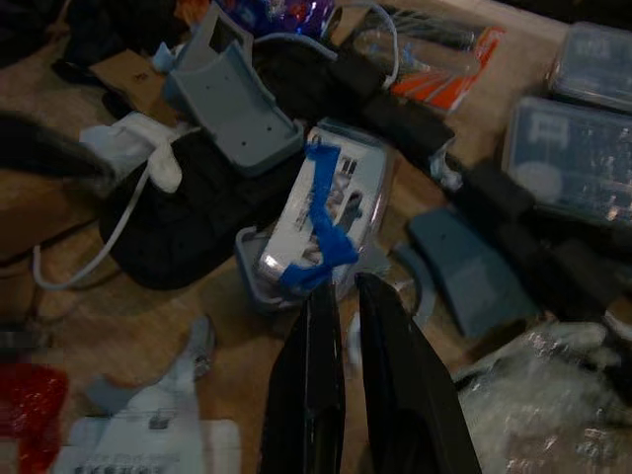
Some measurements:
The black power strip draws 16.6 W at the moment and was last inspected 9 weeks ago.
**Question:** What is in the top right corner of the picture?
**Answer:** Clear plastic cases

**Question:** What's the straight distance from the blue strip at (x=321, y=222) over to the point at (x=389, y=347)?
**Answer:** Looks like 15 cm.

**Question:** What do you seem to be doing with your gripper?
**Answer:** I seem to be reaching toward a strip lying on a device, perhaps to pick it up.

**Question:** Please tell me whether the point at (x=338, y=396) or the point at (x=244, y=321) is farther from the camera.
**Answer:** The point at (x=244, y=321), by depth.

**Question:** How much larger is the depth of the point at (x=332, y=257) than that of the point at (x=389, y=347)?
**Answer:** 14 cm more distance.

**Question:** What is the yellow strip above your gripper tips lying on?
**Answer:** The strip is blue, not yellow, and it lies on a pale device with a grey casing.

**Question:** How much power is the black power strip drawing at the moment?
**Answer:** 16.6 W

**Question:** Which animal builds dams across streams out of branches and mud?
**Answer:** The beaver

